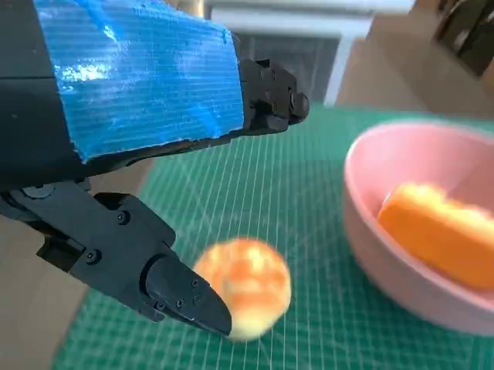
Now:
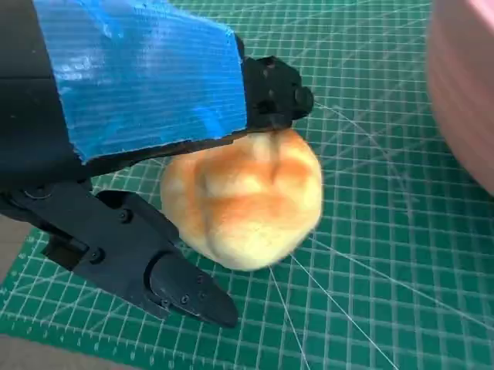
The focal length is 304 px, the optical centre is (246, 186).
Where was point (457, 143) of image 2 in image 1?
[360, 262]
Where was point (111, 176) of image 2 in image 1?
hidden
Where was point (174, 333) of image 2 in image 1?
out of view
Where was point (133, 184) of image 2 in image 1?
hidden
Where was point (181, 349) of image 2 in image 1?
out of view
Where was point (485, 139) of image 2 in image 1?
[370, 262]
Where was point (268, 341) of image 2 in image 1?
out of view
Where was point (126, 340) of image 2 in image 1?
out of view
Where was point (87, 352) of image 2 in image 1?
out of view
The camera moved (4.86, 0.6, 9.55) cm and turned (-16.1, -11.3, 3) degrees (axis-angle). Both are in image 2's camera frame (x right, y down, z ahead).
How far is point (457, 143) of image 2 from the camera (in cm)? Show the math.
Same point in image 1: (360, 262)
Lens distortion: small
Without the rotation = (360, 262) rotated by (16.1, 11.3, -3) degrees = (432, 170)
Parallax in y = 170 - 143 = 27 px
Pixels from centre = 170 - 186 = -16 px
Depth = (focal length · move down - pixels from centre · move ahead) / parallax = (304 · 0.6 - (-16) · 9.55) / 27 = (182.4 - (-152.8)) / 27 = 335.2 / 27 = 12.4 cm
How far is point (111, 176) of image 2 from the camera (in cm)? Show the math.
Same point in image 1: hidden, so can't triangulate
Depth by eye ≈ 18.9 cm
